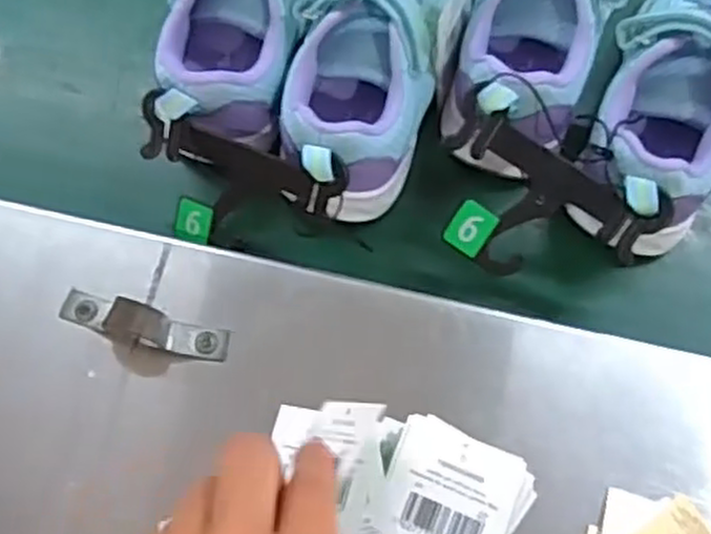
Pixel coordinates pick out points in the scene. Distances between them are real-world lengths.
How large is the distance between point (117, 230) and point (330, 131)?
4.52 inches

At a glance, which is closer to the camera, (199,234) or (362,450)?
(362,450)

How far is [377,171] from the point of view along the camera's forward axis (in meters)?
0.39

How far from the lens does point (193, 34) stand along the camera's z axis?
417mm

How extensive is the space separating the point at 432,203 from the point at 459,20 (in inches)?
3.72

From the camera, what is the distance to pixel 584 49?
38.7 cm

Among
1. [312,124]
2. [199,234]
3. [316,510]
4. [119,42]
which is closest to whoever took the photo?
[316,510]

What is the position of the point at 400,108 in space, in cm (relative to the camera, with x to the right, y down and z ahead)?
(2.1, -7.5, 37.8)

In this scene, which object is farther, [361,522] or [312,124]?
[312,124]

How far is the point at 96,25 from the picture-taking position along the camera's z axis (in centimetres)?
45.6

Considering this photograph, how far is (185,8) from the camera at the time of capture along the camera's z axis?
0.39m

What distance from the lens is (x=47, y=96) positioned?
0.44m

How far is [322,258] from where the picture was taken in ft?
1.31

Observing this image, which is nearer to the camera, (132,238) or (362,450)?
(362,450)

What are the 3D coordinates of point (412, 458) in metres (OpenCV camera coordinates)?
(0.023, 0.077, 0.329)

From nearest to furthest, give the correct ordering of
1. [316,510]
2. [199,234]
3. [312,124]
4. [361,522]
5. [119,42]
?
[316,510] → [361,522] → [312,124] → [199,234] → [119,42]

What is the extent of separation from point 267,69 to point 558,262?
17.5 centimetres

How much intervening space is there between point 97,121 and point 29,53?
6.3cm

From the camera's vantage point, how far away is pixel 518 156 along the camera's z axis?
0.37m

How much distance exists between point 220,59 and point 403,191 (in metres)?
0.12

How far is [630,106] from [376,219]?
0.13 meters

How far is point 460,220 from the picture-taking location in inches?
14.74

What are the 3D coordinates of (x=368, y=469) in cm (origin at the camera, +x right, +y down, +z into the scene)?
(0.5, 8.2, 33.0)
